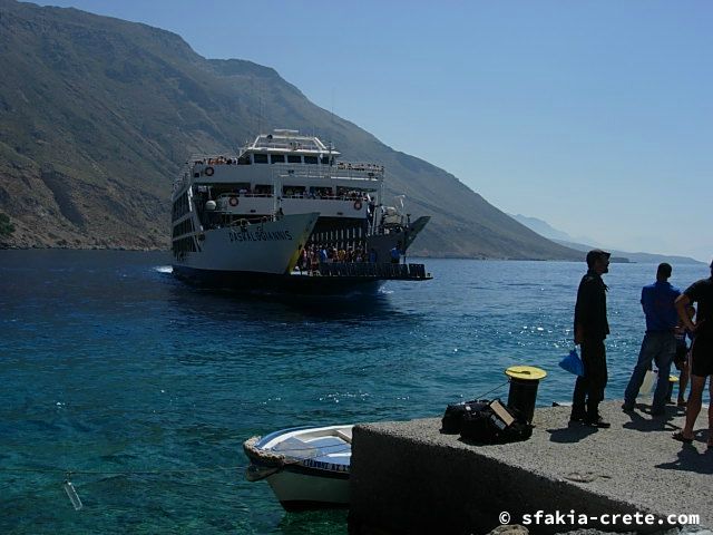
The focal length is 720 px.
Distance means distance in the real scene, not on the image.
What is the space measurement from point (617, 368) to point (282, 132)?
30.7 m

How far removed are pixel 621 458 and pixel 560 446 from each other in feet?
1.79

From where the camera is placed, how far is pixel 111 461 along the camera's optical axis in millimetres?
9797

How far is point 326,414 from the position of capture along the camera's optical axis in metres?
12.7

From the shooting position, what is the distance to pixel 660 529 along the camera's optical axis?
15.3 ft

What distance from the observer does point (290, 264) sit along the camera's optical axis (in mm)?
33125

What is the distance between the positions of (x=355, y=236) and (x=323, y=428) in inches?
1238

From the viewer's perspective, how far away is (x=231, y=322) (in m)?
26.6

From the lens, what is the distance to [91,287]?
45625 millimetres

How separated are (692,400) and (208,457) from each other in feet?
20.6

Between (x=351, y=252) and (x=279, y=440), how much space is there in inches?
1146

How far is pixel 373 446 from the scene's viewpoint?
22.1ft

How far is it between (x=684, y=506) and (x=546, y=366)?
14.8m

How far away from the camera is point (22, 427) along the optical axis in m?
11.5

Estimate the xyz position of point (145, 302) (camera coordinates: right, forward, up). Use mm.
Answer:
(-10353, 35094, -1721)

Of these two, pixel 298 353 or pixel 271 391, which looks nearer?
pixel 271 391

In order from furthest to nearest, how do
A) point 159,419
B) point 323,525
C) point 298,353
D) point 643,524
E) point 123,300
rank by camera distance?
point 123,300 > point 298,353 > point 159,419 > point 323,525 > point 643,524

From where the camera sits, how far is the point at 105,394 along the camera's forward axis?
45.9ft

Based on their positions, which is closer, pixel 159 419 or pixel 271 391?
pixel 159 419

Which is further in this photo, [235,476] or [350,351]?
[350,351]

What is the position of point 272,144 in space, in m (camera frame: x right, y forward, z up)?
(-5.12, 43.53, 7.49)

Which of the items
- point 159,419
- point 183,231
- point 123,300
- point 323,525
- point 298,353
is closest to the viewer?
point 323,525

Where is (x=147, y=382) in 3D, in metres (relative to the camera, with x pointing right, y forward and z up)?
(-4.45, 15.24, -2.46)
